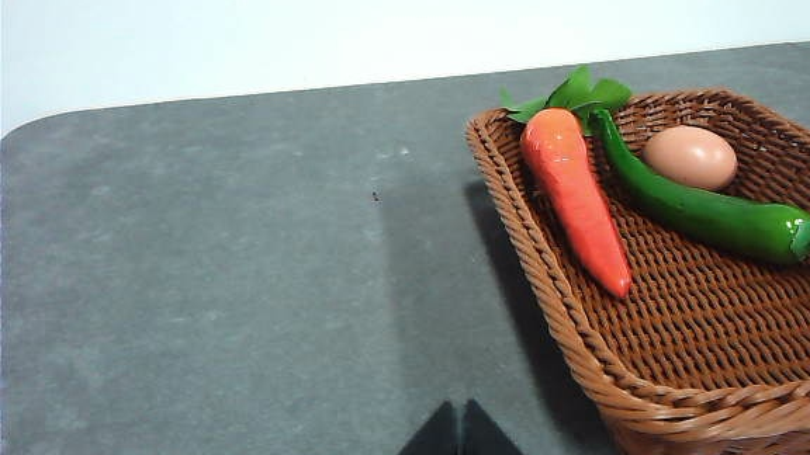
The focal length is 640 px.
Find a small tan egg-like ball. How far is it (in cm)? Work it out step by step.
Pixel: (695, 157)
Edges: (648, 141), (736, 170)
Span in the image = sqrt((736 - 648)^2 + (170 - 141)^2) = 93 px
Real span: about 5.8 cm
Distance = focal length * real span / span in the image = 640 * 5.8 / 93 = 39.9 cm
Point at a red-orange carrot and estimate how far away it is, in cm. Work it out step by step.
Pixel: (554, 148)
Edges: (556, 213), (604, 195)
Span in the image = sqrt((604 - 556)^2 + (213 - 195)^2) = 51 px
Real span: about 2.9 cm
Distance = focal length * real span / span in the image = 640 * 2.9 / 51 = 36.4 cm
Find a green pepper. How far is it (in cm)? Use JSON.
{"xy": [767, 232], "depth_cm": 33.6}
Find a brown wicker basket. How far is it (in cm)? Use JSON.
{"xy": [733, 363], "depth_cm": 29.6}
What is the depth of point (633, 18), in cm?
74.9
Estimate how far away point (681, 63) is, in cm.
73.7
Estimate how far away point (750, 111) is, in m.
0.43
